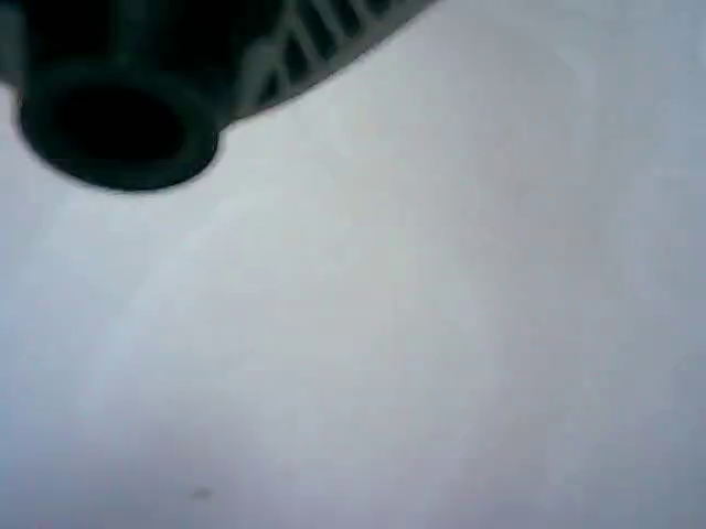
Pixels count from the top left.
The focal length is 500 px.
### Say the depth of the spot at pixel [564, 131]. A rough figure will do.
It's roughly 17 centimeters from the lens.

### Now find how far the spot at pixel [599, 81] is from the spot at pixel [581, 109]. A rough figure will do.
Just about 1 centimeter.

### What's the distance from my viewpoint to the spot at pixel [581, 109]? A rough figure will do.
Estimated at 16 centimeters.

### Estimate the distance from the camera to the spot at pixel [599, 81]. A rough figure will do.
Somewhere near 16 centimeters.

